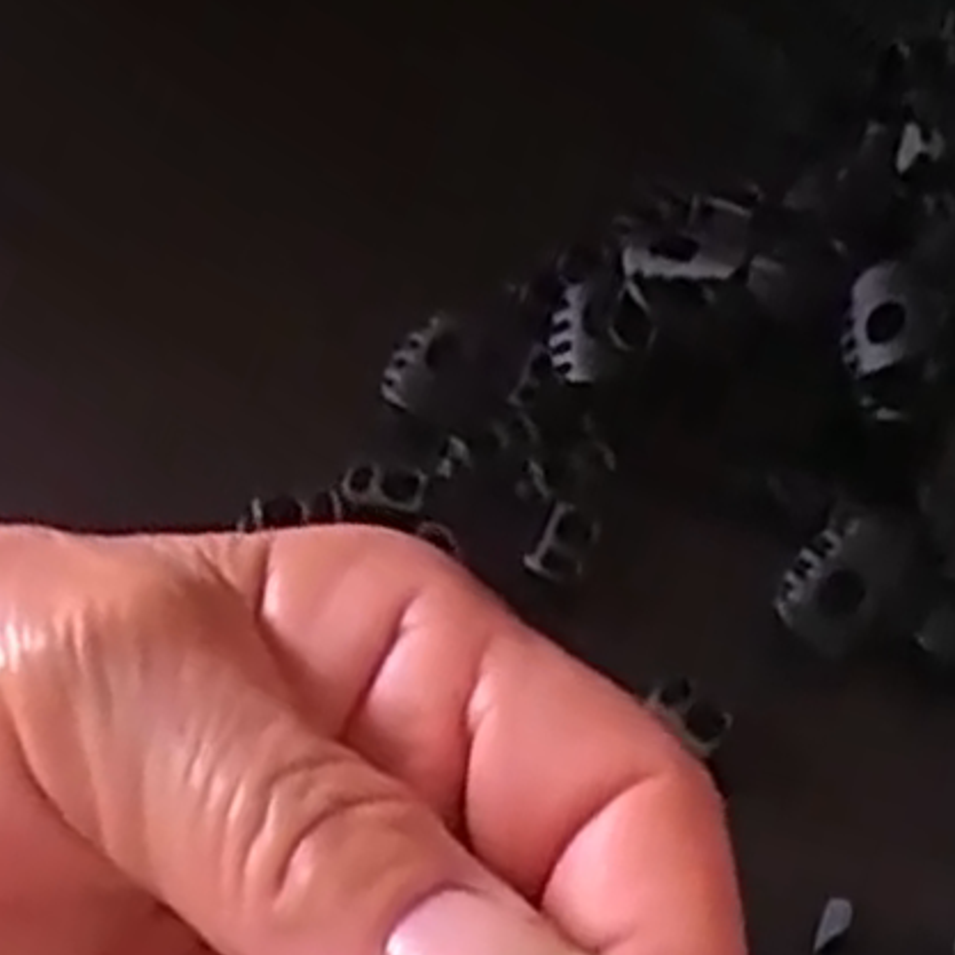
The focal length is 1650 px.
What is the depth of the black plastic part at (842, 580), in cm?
23.9
